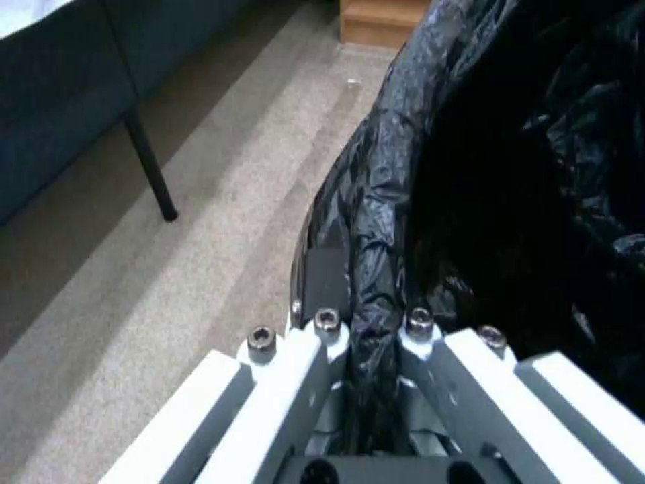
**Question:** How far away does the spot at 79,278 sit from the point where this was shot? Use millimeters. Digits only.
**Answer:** 564

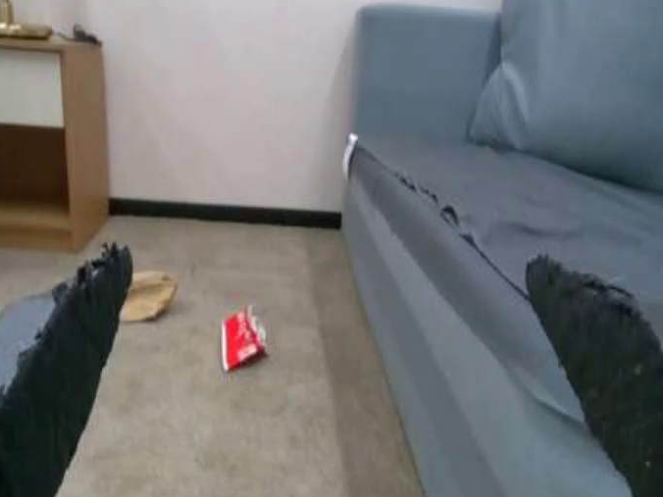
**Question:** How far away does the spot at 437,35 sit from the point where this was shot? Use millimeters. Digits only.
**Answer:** 1487

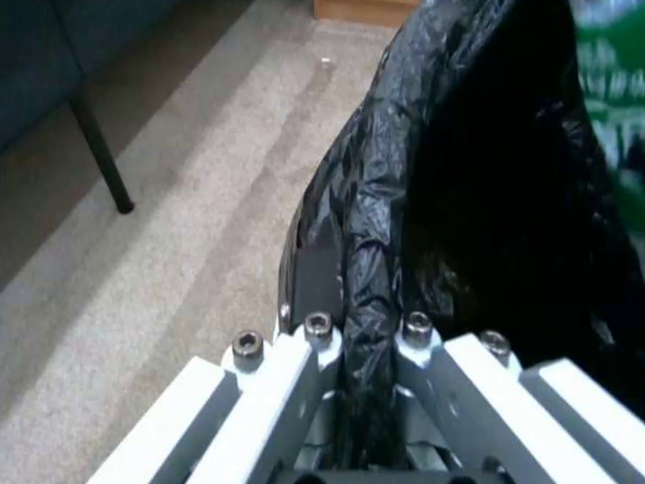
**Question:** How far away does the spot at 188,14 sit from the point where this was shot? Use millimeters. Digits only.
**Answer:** 1058

